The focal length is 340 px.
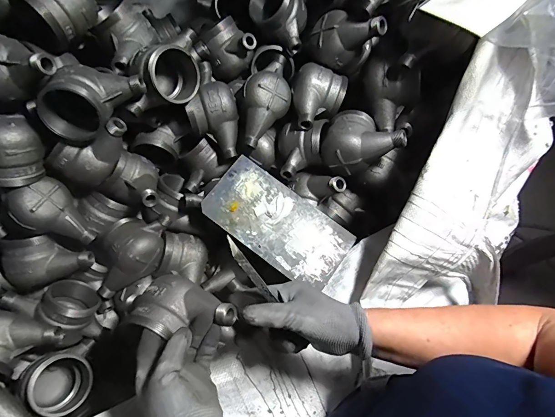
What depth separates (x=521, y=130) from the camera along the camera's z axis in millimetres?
457

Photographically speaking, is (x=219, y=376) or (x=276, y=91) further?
(x=276, y=91)

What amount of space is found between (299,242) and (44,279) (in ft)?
1.334

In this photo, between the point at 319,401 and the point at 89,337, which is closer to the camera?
the point at 319,401

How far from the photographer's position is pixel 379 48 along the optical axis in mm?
552

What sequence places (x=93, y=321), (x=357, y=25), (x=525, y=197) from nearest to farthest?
(x=357, y=25) → (x=93, y=321) → (x=525, y=197)

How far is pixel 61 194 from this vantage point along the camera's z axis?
0.511 meters

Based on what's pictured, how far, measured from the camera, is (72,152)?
19.23 inches

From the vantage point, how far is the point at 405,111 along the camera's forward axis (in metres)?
0.558

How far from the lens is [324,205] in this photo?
589 mm

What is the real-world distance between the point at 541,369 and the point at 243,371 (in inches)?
12.62

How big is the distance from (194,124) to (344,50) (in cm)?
26.4

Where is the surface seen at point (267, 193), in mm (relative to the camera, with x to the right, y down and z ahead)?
(-16, -25, 572)

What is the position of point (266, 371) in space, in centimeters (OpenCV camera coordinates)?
(-1.4, 21.7, 45.5)

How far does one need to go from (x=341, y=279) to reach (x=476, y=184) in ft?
0.767

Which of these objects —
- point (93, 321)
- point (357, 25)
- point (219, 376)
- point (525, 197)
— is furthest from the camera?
point (525, 197)

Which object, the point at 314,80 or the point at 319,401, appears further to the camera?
the point at 314,80

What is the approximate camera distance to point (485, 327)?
34.1cm

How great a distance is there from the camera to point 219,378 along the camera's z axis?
0.435m

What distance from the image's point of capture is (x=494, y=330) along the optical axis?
33.9cm

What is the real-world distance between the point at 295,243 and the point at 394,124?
249mm

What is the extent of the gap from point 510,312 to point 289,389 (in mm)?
287

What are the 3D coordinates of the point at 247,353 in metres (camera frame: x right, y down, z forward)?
(-0.040, 0.193, 0.453)
